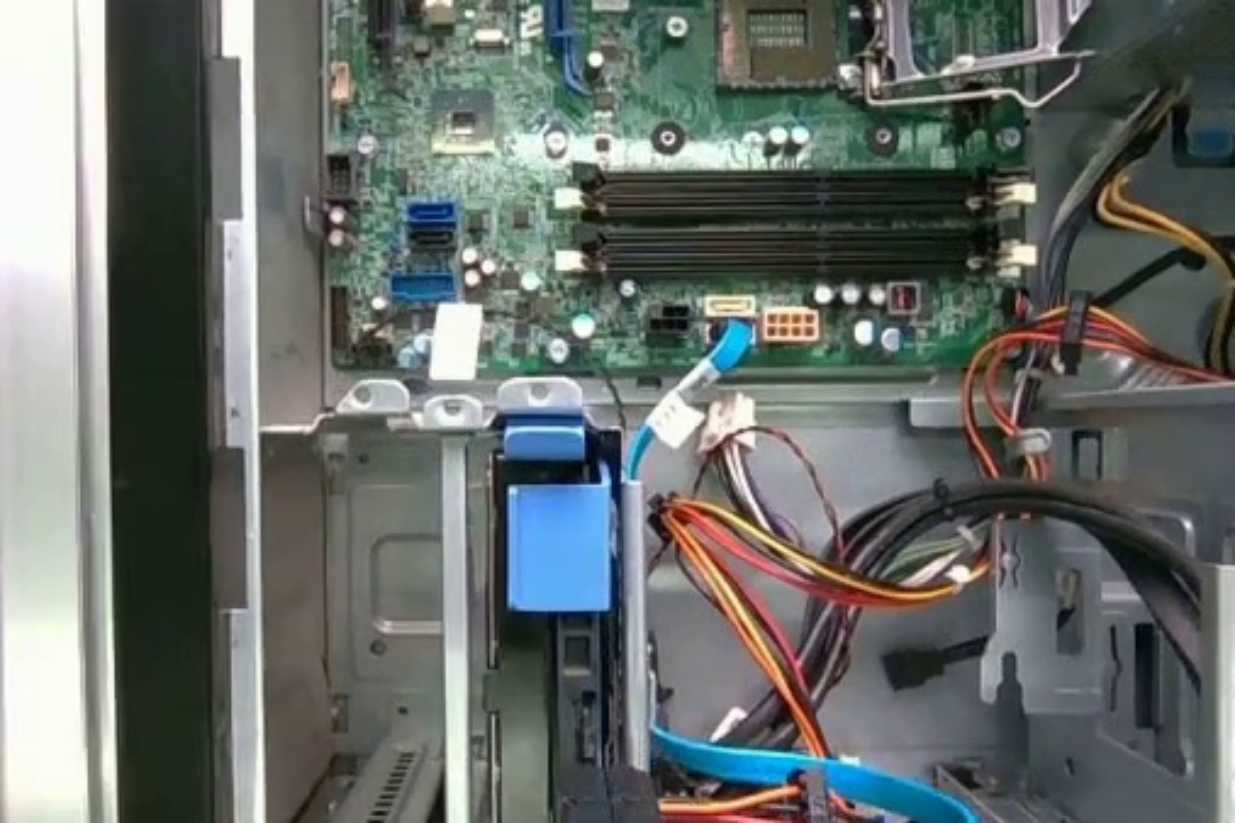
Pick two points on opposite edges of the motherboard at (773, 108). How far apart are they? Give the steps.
Actual size ~ 24.3 cm
Edges: (327, 108), (1024, 108)
Apparent size = 1024 - 327 = 697 px
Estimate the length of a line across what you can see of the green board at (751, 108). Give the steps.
Actual size ~ 24.0 cm
Edges: (330, 108), (1016, 108)
Apparent size = 1016 - 330 = 686 px
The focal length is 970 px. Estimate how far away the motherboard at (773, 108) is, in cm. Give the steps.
Depth = focal length * actual size / apparent size = 970 * 24.3 / 697 = 33.8 cm
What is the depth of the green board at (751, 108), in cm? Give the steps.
Depth = focal length * actual size / apparent size = 970 * 24.0 / 686 = 33.9 cm
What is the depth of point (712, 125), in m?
0.336
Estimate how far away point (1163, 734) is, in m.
0.332
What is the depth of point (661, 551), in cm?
34.3
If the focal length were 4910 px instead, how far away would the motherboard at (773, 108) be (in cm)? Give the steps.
Depth = focal length * actual size / apparent size = 4910 * 24.3 / 697 = 171.2 cm
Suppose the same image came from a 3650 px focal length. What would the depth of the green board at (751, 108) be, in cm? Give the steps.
Depth = focal length * actual size / apparent size = 3650 * 24.0 / 686 = 127.7 cm
